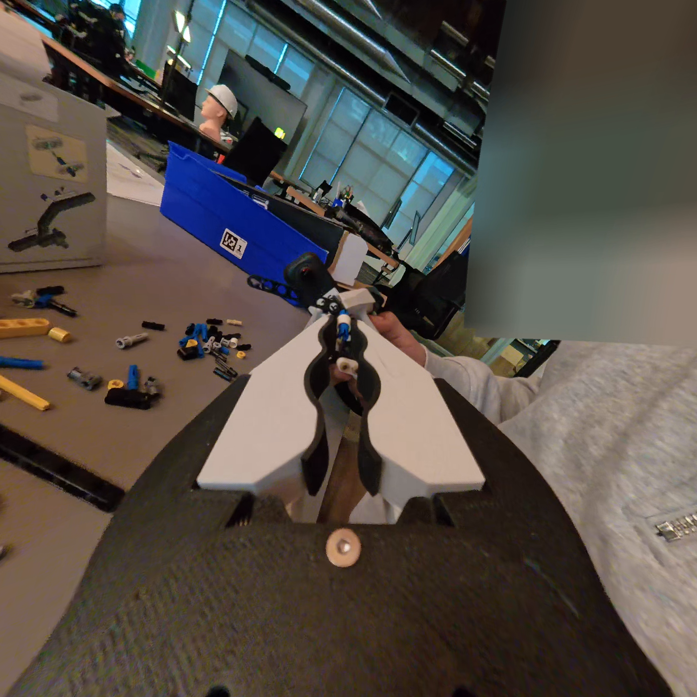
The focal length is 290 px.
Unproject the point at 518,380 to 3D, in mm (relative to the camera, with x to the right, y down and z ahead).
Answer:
(197, 37, 339)

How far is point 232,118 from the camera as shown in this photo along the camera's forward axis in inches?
98.47

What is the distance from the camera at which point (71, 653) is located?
0.042 metres

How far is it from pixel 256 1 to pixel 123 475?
7.671 metres

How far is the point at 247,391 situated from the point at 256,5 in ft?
25.546

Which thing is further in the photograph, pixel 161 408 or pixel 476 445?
pixel 161 408

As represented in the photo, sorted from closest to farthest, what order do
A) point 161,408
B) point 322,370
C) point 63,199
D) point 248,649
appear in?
point 248,649, point 322,370, point 161,408, point 63,199

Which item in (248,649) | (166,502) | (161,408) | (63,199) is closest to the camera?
(248,649)

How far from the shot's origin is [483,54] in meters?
3.262

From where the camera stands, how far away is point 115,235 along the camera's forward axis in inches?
13.20

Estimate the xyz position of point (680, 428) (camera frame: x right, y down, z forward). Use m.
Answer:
(0.181, 0.044, 0.160)

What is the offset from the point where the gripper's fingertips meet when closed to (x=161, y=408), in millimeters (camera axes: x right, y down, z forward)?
(-125, 54, 42)

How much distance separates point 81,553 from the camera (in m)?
0.121

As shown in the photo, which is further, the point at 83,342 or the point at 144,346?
the point at 144,346

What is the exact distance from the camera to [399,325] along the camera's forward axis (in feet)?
0.932

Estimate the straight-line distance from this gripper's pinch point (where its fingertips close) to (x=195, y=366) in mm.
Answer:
159

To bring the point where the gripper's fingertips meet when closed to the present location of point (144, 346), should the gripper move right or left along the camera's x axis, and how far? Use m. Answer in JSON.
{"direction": "left", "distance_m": 0.159}

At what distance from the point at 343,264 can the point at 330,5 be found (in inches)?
220.12

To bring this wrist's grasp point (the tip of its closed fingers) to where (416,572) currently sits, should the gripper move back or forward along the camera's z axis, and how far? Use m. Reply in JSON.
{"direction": "back", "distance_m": 0.105}

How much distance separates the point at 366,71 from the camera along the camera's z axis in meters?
4.844

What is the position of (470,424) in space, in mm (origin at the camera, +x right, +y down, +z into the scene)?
(33, 20, 78)

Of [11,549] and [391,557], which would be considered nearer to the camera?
[391,557]

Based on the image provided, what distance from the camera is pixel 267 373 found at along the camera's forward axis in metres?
0.097

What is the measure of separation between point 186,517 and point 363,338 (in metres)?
0.080

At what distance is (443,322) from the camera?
2.197 m

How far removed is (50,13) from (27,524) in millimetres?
6628

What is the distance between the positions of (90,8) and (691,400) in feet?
9.291
